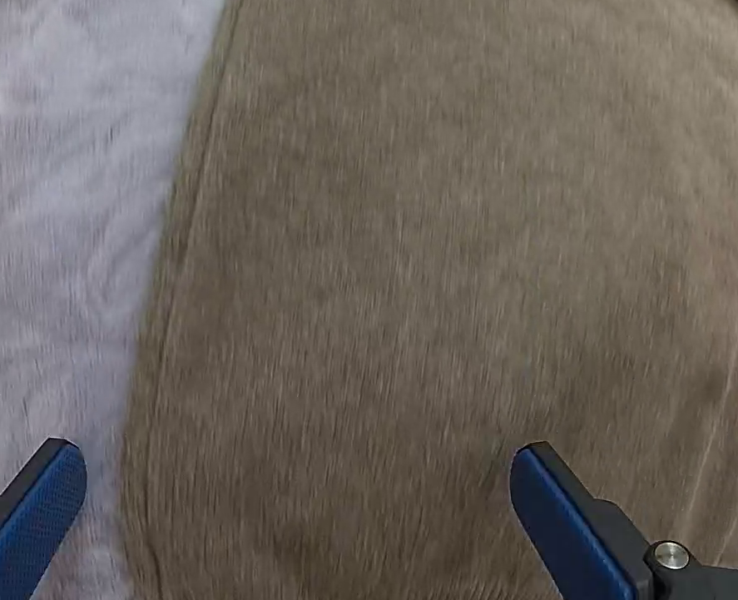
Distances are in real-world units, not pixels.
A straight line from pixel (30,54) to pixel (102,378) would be 8.6 cm long.
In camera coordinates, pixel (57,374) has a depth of 10.2 cm.
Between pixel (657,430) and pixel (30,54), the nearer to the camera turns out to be pixel (30,54).
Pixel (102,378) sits 10.5 cm from the camera.
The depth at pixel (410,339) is 12.2 cm.
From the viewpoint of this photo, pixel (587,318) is 13.4 cm away.
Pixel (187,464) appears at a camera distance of 10.8 cm.
